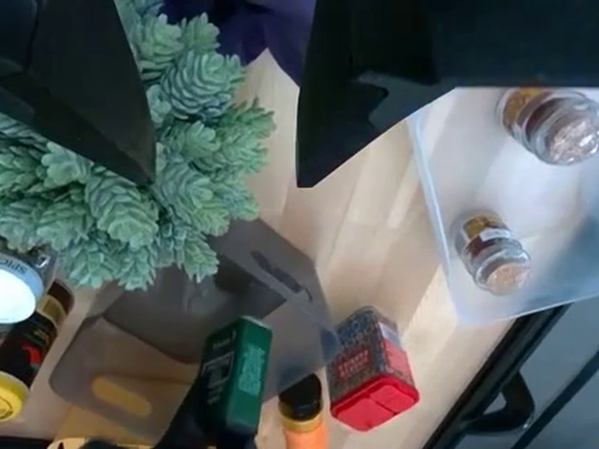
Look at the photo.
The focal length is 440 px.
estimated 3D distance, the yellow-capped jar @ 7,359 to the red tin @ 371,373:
27.2 cm
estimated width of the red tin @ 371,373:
7.3 cm
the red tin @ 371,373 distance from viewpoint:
35.6 cm
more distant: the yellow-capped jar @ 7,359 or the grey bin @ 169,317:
the grey bin
